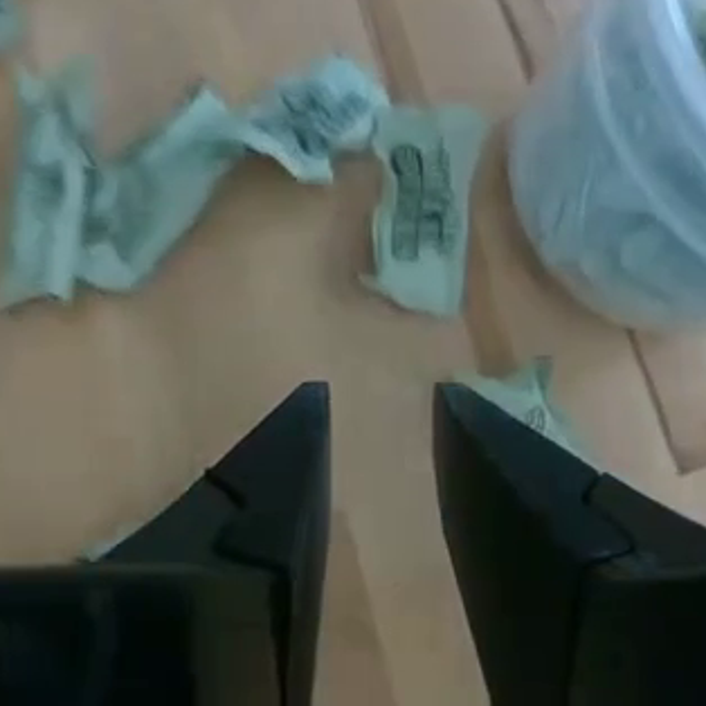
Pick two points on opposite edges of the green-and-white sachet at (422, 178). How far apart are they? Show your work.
Actual size ≈ 5.2 cm
Edges: (404, 306), (433, 108)
Size in the image = sqrt((433 - 404)^2 + (306 - 108)^2) = 200 px
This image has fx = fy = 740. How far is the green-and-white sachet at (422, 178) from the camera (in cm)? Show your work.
Distance from the camera = focal length * actual size / size in the image = 740 * 5.2 / 200 = 19.2 cm
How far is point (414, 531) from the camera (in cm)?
16.8
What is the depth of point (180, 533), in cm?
6.3
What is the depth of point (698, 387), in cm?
19.5
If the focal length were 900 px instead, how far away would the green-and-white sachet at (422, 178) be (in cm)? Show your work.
Distance from the camera = focal length * actual size / size in the image = 900 * 5.2 / 200 = 23.4 cm
